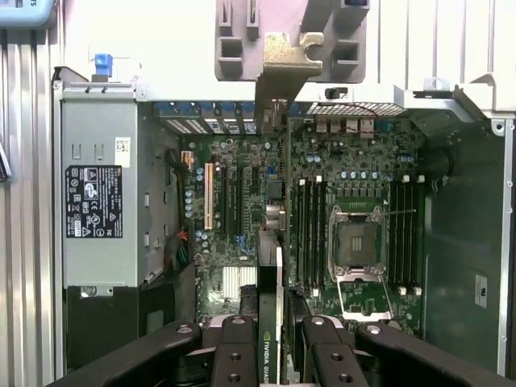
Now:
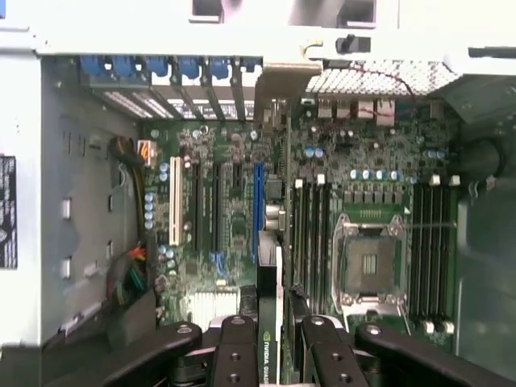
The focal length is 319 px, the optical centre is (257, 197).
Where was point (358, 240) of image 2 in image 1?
[348, 226]
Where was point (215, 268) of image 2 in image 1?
[239, 247]
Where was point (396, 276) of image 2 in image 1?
[377, 253]
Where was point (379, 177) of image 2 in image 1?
[363, 177]
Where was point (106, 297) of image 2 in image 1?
[164, 265]
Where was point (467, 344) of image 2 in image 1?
[432, 304]
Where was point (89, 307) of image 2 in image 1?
[157, 269]
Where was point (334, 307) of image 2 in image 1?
[330, 277]
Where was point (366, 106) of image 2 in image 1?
[352, 124]
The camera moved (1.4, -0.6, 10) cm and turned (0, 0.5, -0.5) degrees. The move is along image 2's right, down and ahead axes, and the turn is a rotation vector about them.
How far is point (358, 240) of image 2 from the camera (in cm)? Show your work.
In image 1: (348, 226)
Lens distortion: small
Without the rotation = (348, 226) rotated by (0, -0.5, 0.5) degrees = (345, 227)
Shift in x = 345 - 358 = -13 px
Pixels from centre = 345 - 257 = 88 px
Depth = (focal length · move right - pixels from centre · move ahead) / shift = (319 · 1.4 - 88 · 10) / (-13) = (446.6 - 880) / (-13) = -433.4 / (-13) = 33.3 cm
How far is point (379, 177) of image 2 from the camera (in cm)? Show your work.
In image 1: (363, 177)
Lens distortion: small
Without the rotation = (363, 177) rotated by (0, -0.5, 0.5) degrees = (360, 178)
Shift in x = 360 - 379 = -19 px
Pixels from centre = 360 - 257 = 103 px
Depth = (focal length · move right - pixels from centre · move ahead) / shift = (319 · 1.4 - 103 · 10) / (-19) = (446.6 - 1030) / (-19) = -583.4 / (-19) = 30.7 cm
